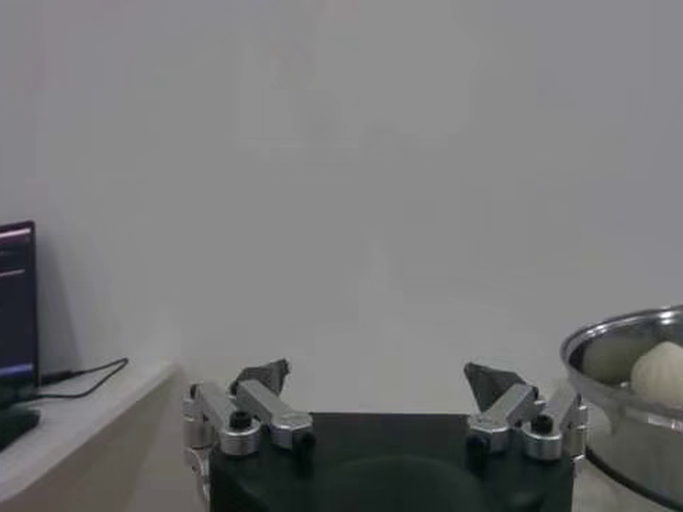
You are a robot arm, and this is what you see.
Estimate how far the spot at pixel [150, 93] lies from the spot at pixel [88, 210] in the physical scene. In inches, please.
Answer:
roughly 8.3 in
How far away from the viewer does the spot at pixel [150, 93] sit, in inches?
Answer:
roughly 28.3 in
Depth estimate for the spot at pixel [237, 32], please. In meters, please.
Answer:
roughly 0.698 m
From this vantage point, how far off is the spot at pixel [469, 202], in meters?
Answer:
roughly 0.683 m
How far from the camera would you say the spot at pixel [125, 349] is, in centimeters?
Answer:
roughly 74.9 cm
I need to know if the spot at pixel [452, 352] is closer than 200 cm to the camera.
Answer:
yep
